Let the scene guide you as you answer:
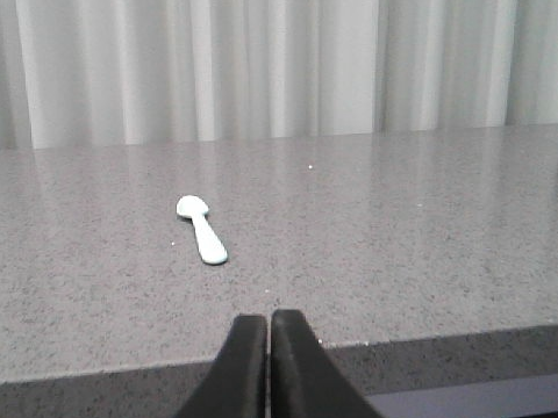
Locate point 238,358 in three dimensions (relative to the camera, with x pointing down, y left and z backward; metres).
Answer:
(0.025, 0.007, -0.096)

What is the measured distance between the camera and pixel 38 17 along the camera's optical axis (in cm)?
86.4

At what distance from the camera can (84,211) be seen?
613mm

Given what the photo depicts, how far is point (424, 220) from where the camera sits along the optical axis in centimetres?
57.9

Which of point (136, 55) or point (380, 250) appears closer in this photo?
point (380, 250)

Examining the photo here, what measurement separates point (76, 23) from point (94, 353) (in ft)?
2.30

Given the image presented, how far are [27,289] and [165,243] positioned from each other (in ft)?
0.42

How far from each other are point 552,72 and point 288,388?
1.10 meters

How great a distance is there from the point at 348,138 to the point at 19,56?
536mm

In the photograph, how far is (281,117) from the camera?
3.187ft

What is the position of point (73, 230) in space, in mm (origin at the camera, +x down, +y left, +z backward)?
(21, 200, -558)

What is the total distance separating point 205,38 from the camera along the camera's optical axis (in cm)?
90.7

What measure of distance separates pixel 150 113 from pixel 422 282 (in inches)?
24.90

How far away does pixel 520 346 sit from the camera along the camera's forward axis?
39.0 centimetres

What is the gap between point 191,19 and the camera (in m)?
0.91

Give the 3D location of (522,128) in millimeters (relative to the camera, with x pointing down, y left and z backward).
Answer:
(-140, -420, -1009)

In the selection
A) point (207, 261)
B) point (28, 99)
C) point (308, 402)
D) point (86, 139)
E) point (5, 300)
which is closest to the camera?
point (308, 402)

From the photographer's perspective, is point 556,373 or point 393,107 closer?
point 556,373

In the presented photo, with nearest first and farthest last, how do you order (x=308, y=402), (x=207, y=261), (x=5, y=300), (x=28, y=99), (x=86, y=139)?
(x=308, y=402) < (x=5, y=300) < (x=207, y=261) < (x=28, y=99) < (x=86, y=139)

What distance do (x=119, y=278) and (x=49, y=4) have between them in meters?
0.60

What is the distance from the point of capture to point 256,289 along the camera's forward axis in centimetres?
43.5

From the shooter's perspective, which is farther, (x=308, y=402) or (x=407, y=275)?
(x=407, y=275)

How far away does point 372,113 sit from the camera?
990 mm
